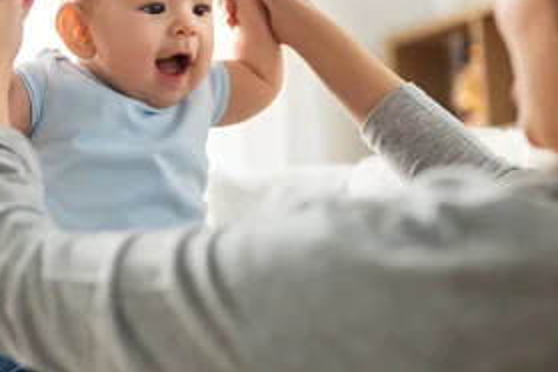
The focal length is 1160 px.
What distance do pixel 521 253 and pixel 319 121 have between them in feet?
9.18

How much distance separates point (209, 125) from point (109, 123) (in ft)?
0.60

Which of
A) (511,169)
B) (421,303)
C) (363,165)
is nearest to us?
(421,303)

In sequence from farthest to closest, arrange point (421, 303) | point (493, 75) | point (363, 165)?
point (493, 75) → point (363, 165) → point (421, 303)

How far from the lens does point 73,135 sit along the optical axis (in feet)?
4.16

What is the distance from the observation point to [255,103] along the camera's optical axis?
1.50 metres

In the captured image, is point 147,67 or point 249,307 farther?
point 147,67

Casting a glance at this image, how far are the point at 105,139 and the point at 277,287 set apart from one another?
697 mm

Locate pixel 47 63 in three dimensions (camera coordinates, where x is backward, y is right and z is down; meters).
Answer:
(-1.32, -0.27, -0.14)

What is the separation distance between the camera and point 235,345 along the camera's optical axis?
630 millimetres

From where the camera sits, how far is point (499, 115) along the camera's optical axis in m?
3.19

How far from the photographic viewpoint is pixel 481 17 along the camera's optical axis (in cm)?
320

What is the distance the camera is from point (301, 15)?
1.33m

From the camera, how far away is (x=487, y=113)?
126 inches

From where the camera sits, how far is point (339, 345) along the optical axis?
0.62m

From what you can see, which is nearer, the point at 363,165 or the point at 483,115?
the point at 363,165

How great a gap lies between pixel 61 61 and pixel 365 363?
826mm

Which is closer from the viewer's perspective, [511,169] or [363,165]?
[511,169]

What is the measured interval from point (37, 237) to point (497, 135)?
1799 mm

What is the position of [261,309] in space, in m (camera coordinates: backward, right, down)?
(-0.62, -0.01, 0.07)

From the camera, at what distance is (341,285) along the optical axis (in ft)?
2.03

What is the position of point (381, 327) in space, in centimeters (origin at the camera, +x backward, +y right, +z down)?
(-61, 5, 7)

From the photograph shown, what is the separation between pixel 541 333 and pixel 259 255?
153 millimetres
